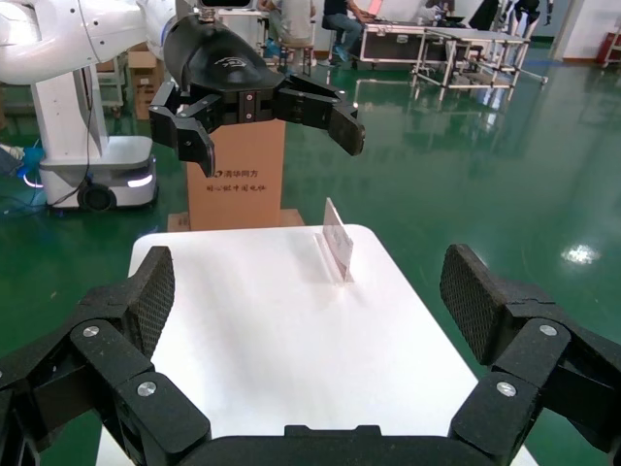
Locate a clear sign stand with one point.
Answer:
[338,242]

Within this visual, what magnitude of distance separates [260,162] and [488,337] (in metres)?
1.70

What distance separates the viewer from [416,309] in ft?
2.59

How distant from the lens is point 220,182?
1786mm

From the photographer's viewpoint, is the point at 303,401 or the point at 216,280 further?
the point at 216,280

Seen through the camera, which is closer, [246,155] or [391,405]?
[391,405]

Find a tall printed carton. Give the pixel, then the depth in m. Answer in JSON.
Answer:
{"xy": [237, 184], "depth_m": 1.807}

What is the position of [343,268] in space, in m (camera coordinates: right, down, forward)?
(0.065, 0.071, 0.853)

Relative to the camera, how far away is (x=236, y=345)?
26.60 inches

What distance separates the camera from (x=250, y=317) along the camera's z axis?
732 mm

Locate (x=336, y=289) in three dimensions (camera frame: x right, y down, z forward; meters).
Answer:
(0.047, 0.109, 0.816)

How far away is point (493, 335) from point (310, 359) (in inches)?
22.68

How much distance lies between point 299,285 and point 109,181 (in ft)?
6.24

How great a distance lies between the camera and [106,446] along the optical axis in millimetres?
509

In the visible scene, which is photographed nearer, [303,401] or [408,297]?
[303,401]

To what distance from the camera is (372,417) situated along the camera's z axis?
59.1cm

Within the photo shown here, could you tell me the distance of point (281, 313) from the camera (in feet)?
2.46

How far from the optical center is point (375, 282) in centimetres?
84.1

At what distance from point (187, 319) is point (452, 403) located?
438mm
